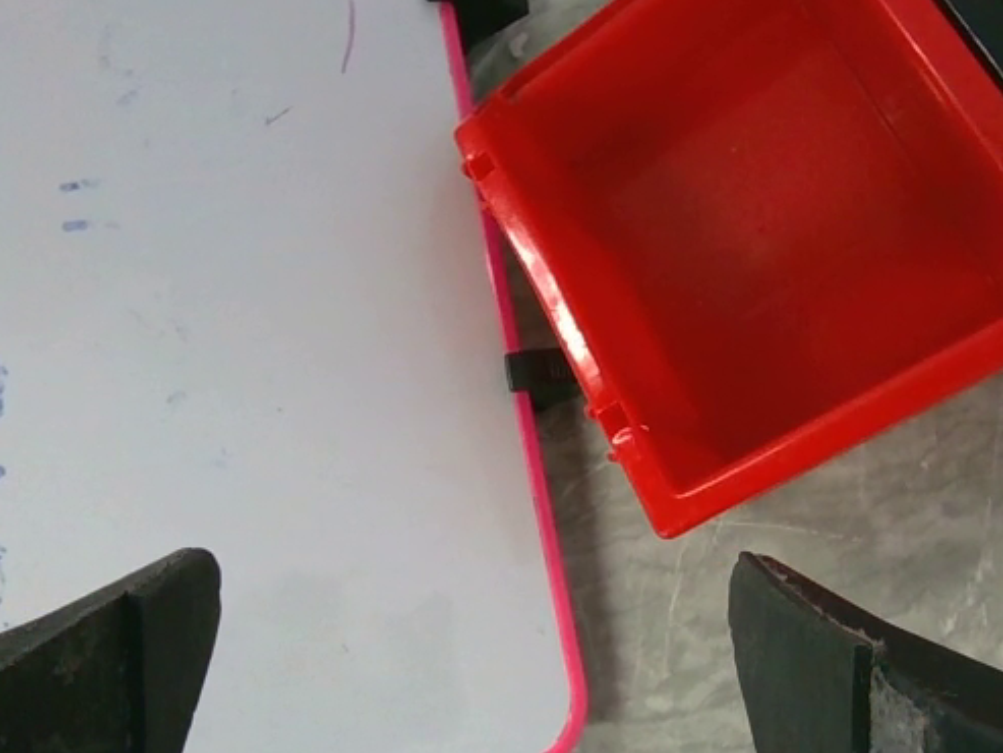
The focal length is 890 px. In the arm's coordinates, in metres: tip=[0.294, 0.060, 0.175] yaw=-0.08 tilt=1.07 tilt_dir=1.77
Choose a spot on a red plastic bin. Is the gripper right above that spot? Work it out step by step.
Red plastic bin: pixel (810, 241)
Spot straight below the gripper: (715, 573)
Offset right in the picture ≈ 0.035 m
Offset up in the picture ≈ 0.109 m
Picture right, in the arm's axes = (cos(yaw), sin(yaw)) = (cos(-0.08), sin(-0.08)) = (0.997, -0.080)
Picture up, in the arm's axes = (-sin(yaw), cos(yaw)) = (0.080, 0.997)
Move = offset right × picture right + offset up × picture up = 0.035 × (0.997, -0.080) + 0.109 × (0.080, 0.997) = (0.044, 0.106) m
Goal = tip + move = (0.294, 0.060) + (0.044, 0.106) = (0.338, 0.166) m
Distance to move = √(0.044² + 0.106²) = 0.115 m
Lined up (within 0.02 m)? 0.115 ≥ 0.02, so no
